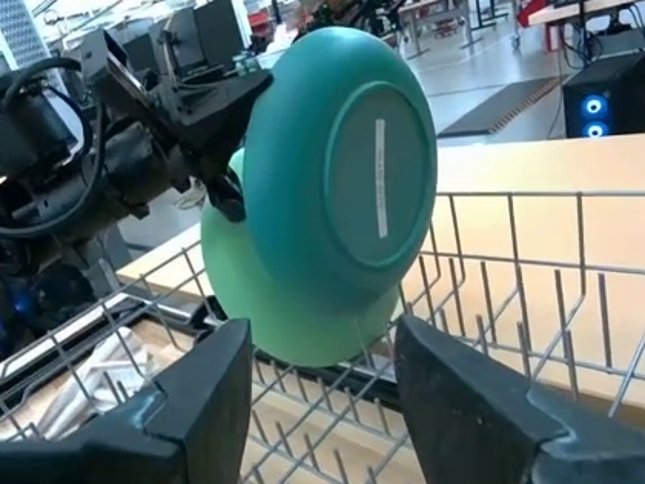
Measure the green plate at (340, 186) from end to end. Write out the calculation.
True size ~ 21.2 cm
Endpoints: (331, 309), (349, 28)
Size in pixels = sqrt((349 - 331)**2 + (309 - 28)**2) = 282 px
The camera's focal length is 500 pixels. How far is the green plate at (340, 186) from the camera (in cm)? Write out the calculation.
Distance from the camera = focal length * true size / size in pixels = 500 * 21.2 / 282 = 37.6 cm
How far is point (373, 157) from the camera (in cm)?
37.2
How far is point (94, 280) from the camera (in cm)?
303.5
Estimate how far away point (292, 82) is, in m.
0.35
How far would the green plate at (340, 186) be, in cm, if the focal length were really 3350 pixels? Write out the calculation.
Distance from the camera = focal length * true size / size in pixels = 3350 * 21.2 / 282 = 251.8 cm
